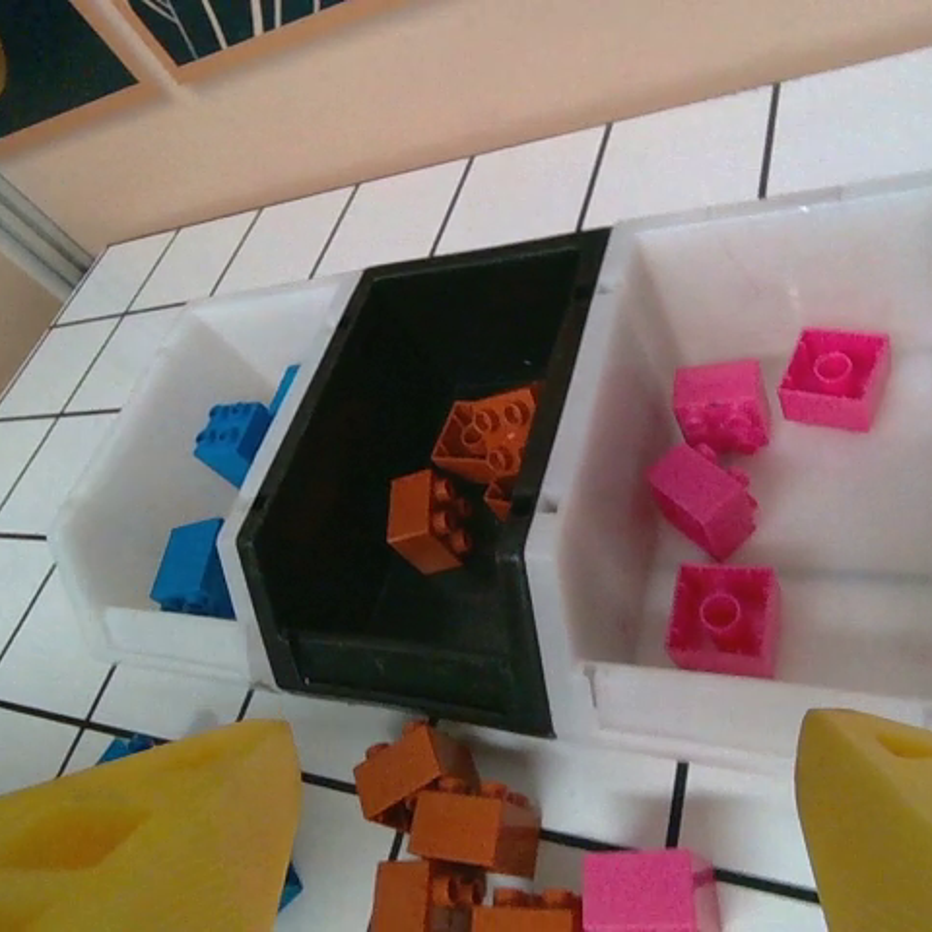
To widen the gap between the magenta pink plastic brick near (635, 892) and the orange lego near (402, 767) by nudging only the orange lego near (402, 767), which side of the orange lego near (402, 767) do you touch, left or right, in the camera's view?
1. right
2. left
1.

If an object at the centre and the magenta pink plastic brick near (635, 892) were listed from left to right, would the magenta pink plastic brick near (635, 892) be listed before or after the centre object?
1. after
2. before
1.

